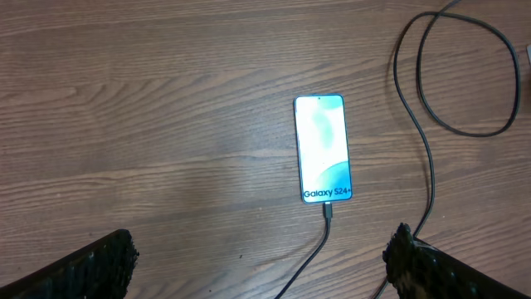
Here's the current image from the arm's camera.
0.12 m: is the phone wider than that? Nope
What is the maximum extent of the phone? 0.155 m
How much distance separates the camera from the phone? 0.401 m
